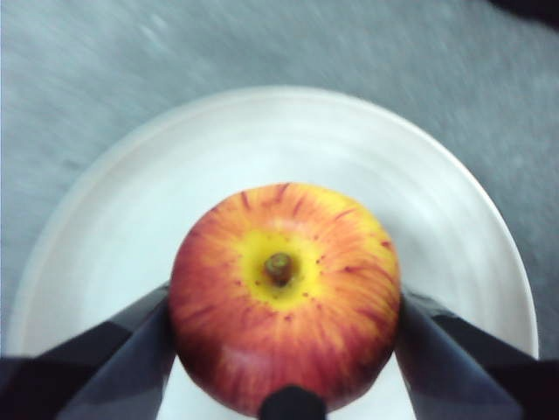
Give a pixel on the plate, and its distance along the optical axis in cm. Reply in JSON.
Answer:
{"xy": [130, 192], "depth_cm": 20.8}

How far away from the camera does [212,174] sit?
0.206 m

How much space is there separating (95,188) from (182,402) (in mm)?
118

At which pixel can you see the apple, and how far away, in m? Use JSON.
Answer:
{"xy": [285, 289], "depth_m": 0.100}

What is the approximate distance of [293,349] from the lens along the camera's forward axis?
0.092 m

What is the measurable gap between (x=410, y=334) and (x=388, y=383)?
0.056m

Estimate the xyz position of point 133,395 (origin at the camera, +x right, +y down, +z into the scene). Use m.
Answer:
(-0.037, 0.045, 0.096)

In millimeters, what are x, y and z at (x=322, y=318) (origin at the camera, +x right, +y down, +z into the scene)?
(9, 26, 94)

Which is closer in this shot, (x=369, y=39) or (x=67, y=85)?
(x=369, y=39)

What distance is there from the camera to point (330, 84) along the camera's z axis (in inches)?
8.49

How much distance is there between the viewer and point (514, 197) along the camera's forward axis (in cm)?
18.0

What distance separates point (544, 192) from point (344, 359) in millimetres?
140

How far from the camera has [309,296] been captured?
0.323ft

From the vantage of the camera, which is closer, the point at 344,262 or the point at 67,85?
the point at 344,262

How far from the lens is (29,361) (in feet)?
0.206

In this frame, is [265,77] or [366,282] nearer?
[366,282]

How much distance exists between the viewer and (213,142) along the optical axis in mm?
209

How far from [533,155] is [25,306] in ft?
0.835

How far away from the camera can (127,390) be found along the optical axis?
0.308 ft
